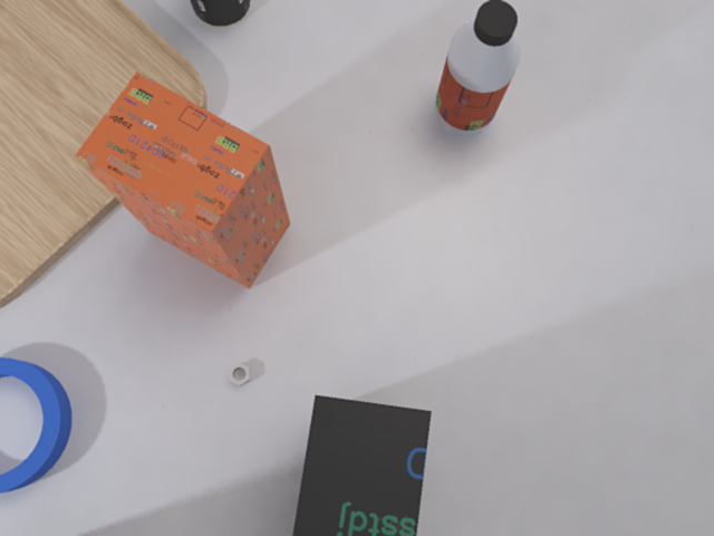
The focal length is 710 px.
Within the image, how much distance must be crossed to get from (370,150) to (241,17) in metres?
0.17

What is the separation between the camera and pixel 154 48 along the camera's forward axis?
0.65m

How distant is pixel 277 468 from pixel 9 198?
31.9 cm

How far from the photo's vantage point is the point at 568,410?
582 mm

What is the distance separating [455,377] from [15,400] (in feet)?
1.16

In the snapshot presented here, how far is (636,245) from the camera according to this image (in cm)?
61.6

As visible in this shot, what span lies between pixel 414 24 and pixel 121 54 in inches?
10.54

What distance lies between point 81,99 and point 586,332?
48.4cm

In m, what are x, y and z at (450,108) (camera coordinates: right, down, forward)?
(0.080, -0.135, 0.598)

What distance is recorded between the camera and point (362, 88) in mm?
646

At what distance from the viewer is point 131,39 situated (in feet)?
2.13

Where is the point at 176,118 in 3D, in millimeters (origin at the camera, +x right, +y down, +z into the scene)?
(-113, -94, 452)

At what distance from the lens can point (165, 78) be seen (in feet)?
2.10

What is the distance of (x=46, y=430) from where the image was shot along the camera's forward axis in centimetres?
55.0

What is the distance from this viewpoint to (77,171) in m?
0.62

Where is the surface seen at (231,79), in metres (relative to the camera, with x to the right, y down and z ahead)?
(-0.113, -0.170, 0.646)

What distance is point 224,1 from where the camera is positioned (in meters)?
0.62
